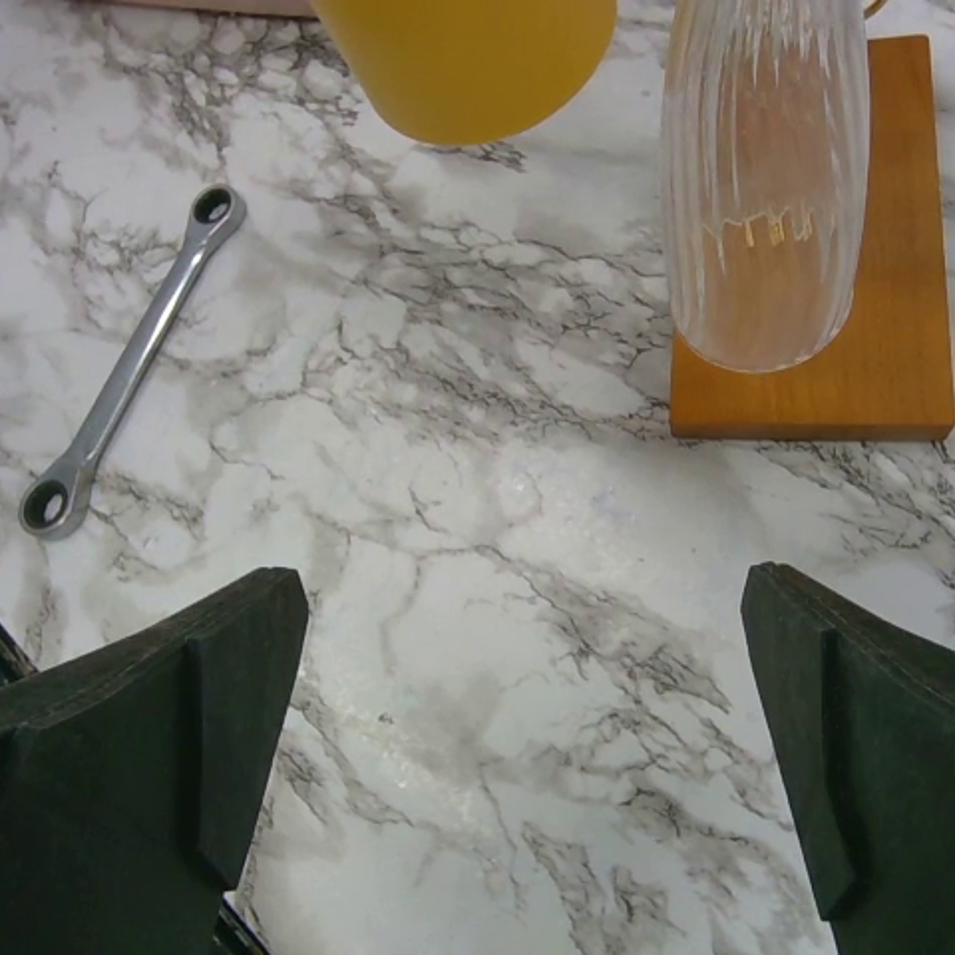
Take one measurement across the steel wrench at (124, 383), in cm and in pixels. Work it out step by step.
True size ≈ 22.9 cm
Edge pixels: (38, 535), (234, 193)
Apparent size = √((234 − 38)² + (535 − 193)²) = 394 px
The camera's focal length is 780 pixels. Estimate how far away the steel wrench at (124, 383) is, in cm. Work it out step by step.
Depth = focal length × true size / apparent size = 780 × 22.9 / 394 = 45.3 cm
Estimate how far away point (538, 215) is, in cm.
42.8
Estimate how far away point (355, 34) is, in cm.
20.1
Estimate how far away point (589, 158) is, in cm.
43.3
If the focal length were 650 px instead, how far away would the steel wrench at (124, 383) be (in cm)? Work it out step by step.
Depth = focal length × true size / apparent size = 650 × 22.9 / 394 = 37.8 cm
